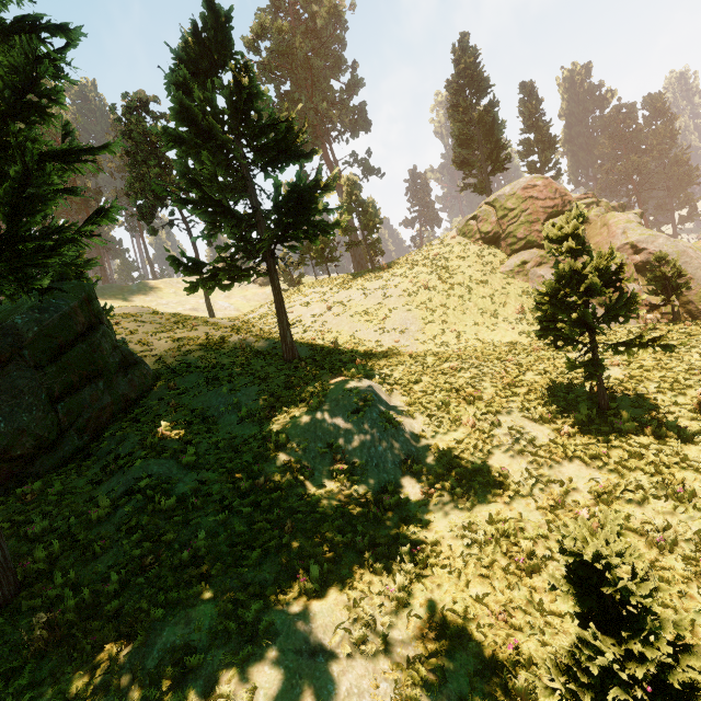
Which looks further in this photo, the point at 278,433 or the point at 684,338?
the point at 684,338

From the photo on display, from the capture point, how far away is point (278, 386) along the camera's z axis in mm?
14805

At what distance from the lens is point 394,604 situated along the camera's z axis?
6.55 meters

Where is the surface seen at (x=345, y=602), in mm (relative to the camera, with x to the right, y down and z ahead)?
(-92, 4713, 6543)

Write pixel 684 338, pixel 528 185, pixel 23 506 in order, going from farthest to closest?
pixel 528 185 → pixel 684 338 → pixel 23 506

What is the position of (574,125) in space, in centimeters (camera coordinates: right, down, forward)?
(4521, -4543, 7075)

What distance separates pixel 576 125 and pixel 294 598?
3705 inches

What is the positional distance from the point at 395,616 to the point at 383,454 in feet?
14.8

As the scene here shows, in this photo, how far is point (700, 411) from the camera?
34.0 ft

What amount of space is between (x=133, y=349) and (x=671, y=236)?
92.2 m

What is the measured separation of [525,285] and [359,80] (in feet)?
111

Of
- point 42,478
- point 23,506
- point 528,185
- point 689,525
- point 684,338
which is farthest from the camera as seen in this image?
point 528,185

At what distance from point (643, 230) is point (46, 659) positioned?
32.0m

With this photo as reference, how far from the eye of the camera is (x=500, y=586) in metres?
7.13

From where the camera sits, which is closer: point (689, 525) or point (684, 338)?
point (689, 525)

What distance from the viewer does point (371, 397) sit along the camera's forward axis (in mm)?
12336

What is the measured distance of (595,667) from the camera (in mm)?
3889

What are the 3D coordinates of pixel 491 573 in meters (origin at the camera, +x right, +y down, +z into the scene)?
(2.93, 4.65, 7.30)

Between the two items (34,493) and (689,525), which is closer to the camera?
(689,525)

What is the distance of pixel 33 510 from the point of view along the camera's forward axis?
9438 mm

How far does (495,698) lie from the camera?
546 cm

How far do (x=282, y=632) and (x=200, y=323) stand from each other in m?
23.0

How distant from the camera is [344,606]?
6.48 metres
